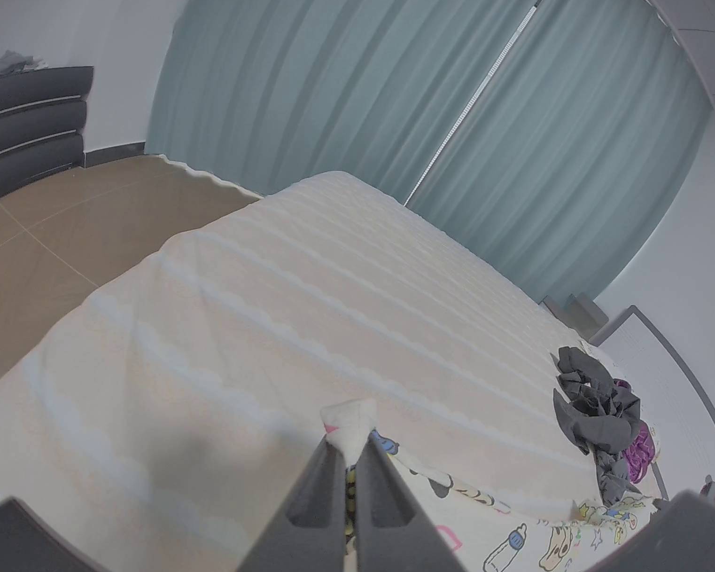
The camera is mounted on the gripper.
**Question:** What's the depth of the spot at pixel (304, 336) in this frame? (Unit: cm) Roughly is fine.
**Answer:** 22 cm

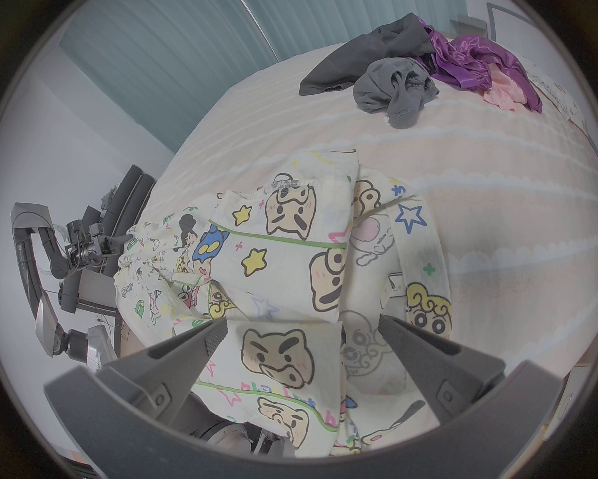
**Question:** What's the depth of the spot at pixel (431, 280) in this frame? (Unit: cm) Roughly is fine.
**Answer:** 9 cm

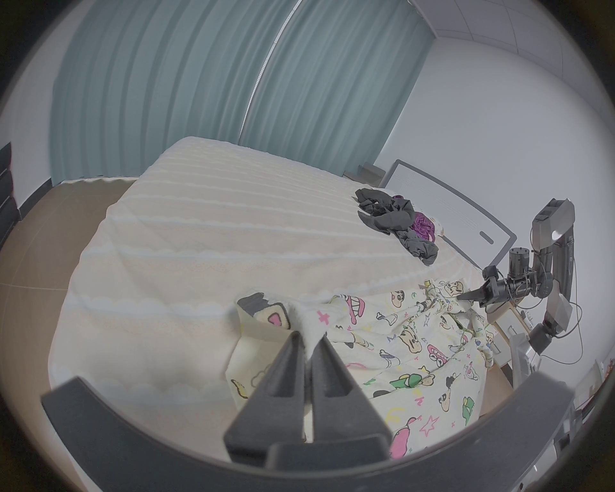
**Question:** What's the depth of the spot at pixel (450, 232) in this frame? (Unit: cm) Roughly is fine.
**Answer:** 124 cm

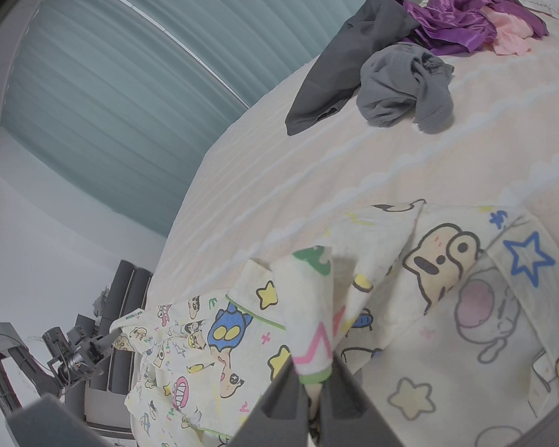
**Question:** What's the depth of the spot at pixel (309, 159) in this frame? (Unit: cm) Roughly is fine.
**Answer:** 25 cm

